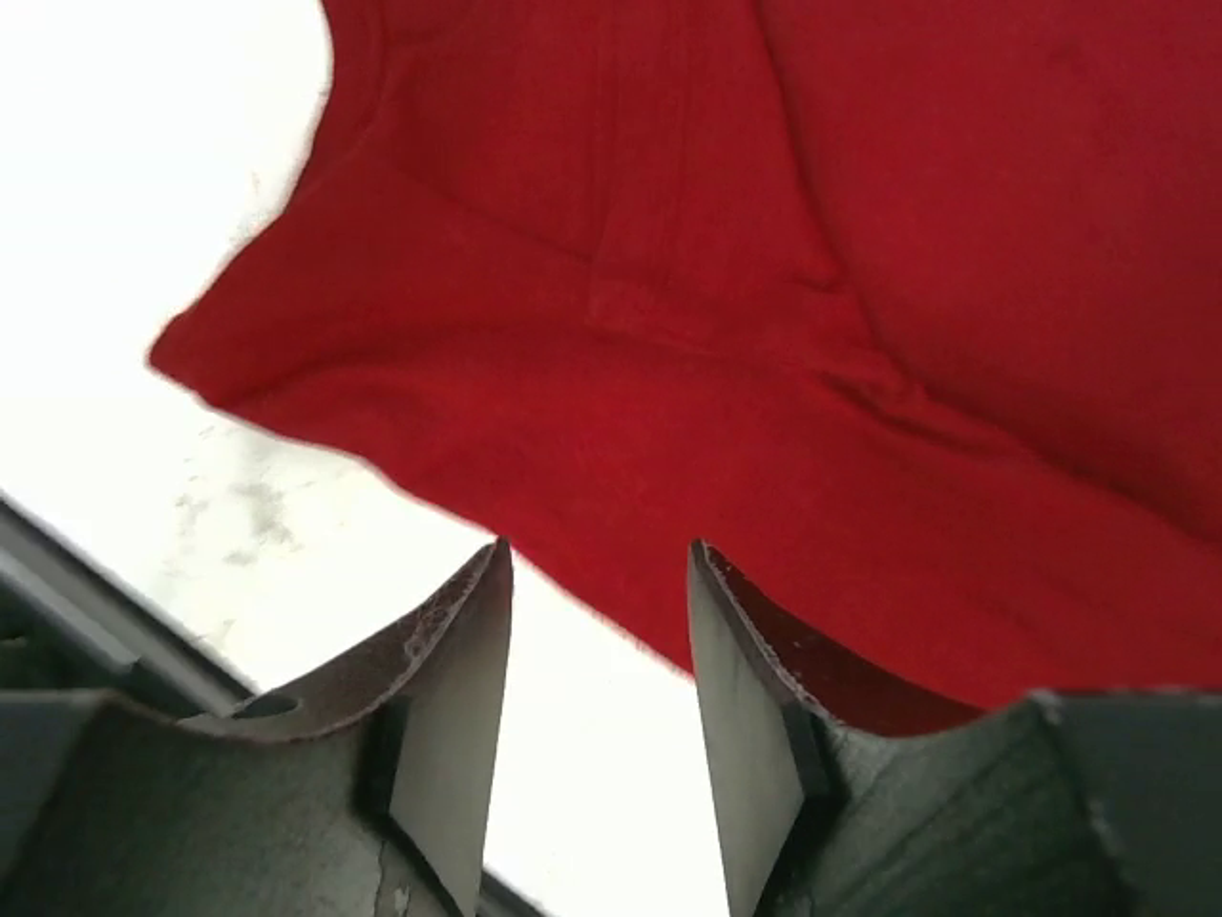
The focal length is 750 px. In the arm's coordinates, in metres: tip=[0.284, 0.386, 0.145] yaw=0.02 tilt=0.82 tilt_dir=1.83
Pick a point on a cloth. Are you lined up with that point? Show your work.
Cloth: pixel (833, 291)
Going straight down, the gripper lands at: (685, 491)
Offset right in the image ≈ 0.050 m
Offset up in the image ≈ 0.068 m
Image right, in the arm's axes = (cos(yaw), sin(yaw)) = (cos(0.02), sin(0.02)) = (1.000, 0.020)
Image up, in the arm's axes = (-sin(yaw), cos(yaw)) = (-0.020, 1.000)
Move = offset right × image right + offset up × image up = 0.050 × (1.000, 0.020) + 0.068 × (-0.020, 1.000) = (0.049, 0.069) m
New position = tip + move = (0.284, 0.386) + (0.049, 0.069) = (0.333, 0.455) m
Length of the move = √(0.049² + 0.069²) = 0.085 m
Lined up (within 0.02 m)? 0.085 ≥ 0.02, so no
